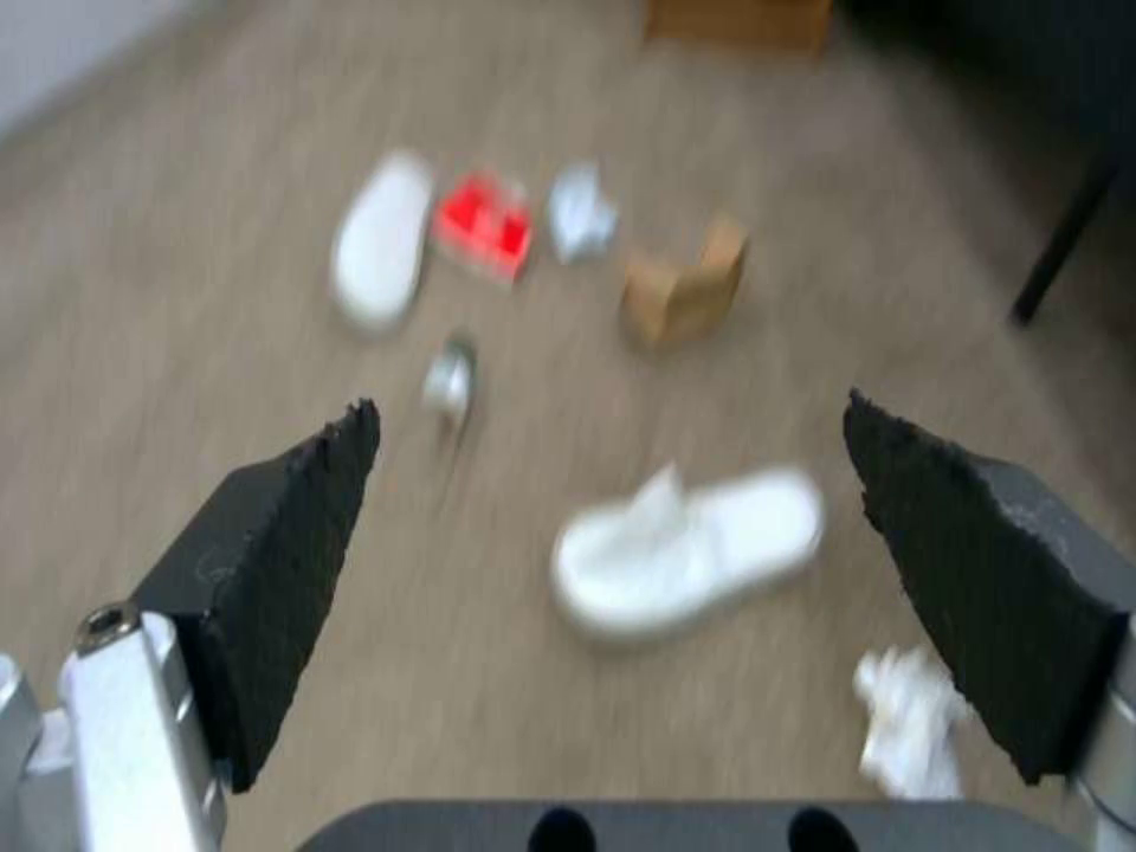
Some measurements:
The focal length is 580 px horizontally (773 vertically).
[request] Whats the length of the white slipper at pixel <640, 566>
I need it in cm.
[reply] 26.3 centimetres
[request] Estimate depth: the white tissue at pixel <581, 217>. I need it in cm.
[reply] 84.3 centimetres
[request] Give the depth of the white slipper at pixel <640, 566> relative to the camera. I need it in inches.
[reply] 20.3 inches
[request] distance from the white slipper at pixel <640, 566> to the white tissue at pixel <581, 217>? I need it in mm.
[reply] 462 millimetres
